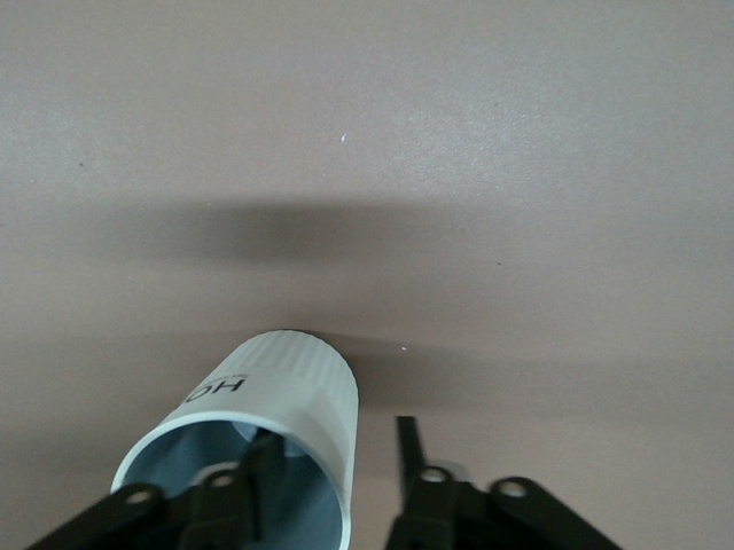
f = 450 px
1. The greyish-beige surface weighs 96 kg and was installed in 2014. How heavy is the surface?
The surface weighs 96 kg.
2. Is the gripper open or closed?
It is open.
3. If you stretched a string from the point at [693, 152] straight to the point at [707, 130], how long would it be?
1.2 centimeters
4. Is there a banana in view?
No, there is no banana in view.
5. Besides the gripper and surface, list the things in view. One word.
Cup
6. Camera-to-point at [606, 356] range?
23.9 centimeters
7. Given the cup at [287, 395] and the point at [159, 518], return the one farther from the camera.
the cup at [287, 395]
